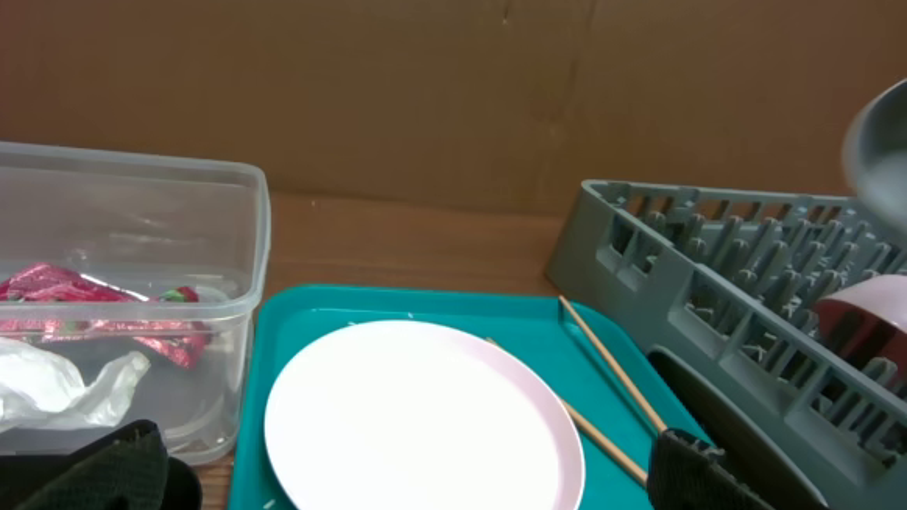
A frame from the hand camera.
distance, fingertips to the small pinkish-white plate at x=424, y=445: 219 millimetres.
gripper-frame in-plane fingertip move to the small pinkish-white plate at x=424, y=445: Right by 9 millimetres, then down by 155 millimetres.
